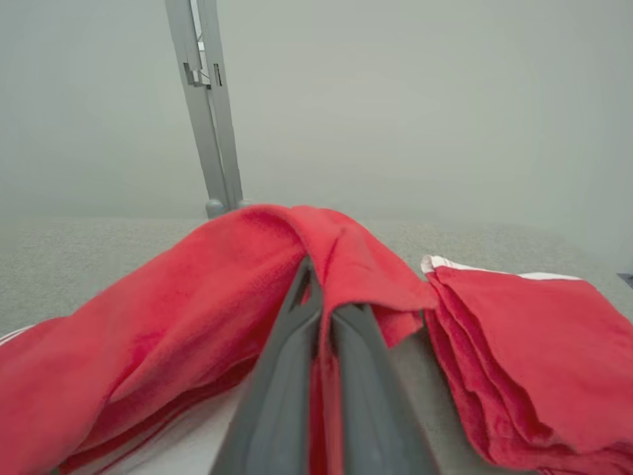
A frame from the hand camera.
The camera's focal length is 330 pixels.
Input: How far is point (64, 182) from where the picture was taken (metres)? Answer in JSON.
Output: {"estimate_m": 0.688}
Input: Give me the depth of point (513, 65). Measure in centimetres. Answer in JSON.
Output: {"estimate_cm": 52.7}
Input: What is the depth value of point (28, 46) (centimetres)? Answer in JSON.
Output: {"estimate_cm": 53.1}
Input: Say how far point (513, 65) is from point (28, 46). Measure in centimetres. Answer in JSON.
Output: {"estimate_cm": 82.9}
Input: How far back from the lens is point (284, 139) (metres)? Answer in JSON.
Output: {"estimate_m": 0.616}
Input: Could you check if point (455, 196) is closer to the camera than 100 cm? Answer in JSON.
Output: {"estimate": true}
